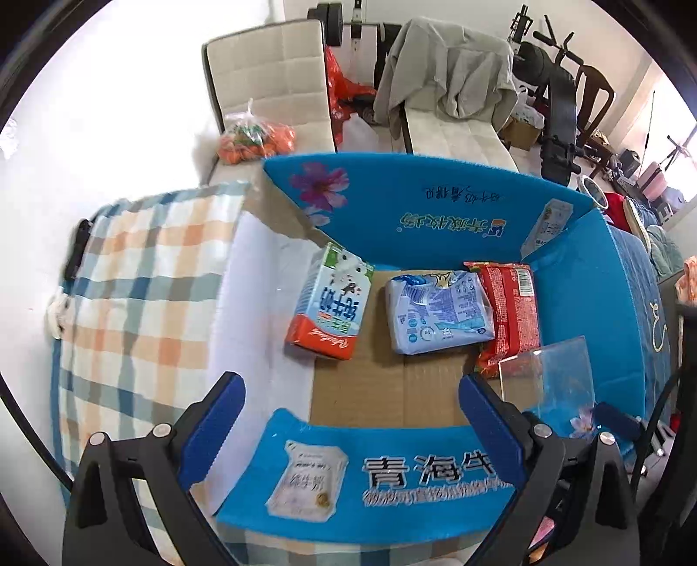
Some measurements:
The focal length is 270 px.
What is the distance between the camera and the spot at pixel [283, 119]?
Roughly 0.771 m.
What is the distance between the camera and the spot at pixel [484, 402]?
Roughly 0.082 m.
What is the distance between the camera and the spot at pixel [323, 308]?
Roughly 0.201 m.
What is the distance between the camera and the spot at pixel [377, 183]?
Roughly 0.192 m.
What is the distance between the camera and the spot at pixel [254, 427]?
Roughly 0.163 m.
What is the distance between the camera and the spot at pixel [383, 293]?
Roughly 0.240 m.
